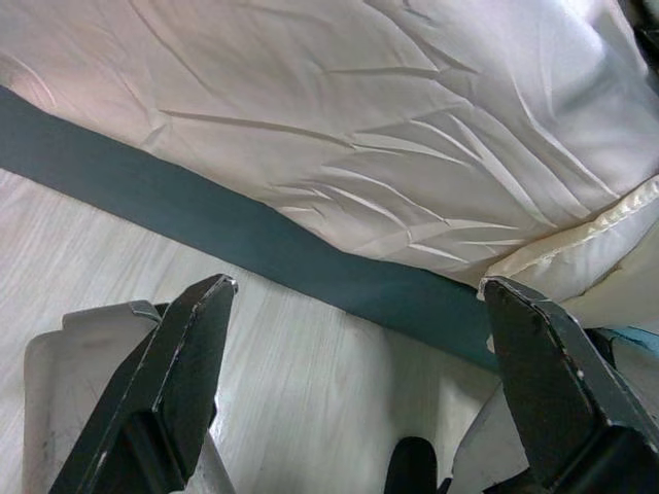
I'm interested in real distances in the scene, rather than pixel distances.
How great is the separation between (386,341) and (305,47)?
1.634 ft

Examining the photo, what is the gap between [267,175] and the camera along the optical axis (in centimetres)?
35.1

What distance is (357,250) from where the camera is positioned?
39.8cm

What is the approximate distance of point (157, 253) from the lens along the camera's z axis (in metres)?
0.55

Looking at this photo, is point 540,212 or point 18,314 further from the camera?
point 18,314

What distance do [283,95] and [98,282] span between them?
365mm

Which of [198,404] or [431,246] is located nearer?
[198,404]

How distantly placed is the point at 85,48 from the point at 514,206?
0.34 meters

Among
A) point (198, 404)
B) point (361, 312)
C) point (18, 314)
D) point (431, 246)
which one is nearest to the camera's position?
point (198, 404)

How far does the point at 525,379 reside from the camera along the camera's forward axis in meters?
0.09

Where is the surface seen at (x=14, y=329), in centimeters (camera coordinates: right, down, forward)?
(-34.8, 9.3, 45.7)

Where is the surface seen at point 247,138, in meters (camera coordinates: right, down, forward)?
(-0.065, -0.083, 0.325)

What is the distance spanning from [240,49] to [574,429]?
0.28 m

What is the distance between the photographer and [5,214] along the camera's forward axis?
0.49m

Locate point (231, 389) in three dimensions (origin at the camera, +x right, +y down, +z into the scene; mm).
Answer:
(-129, 185, 534)

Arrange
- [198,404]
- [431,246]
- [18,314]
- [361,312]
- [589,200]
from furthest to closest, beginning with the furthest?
[361,312] > [18,314] > [431,246] > [589,200] > [198,404]

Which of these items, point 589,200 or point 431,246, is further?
point 431,246

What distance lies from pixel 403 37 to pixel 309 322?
0.44 metres

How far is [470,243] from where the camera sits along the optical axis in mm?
352

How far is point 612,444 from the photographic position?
0.07m

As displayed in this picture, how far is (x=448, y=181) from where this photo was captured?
0.31 meters

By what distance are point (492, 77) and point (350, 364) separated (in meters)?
0.47

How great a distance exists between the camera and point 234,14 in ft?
0.84
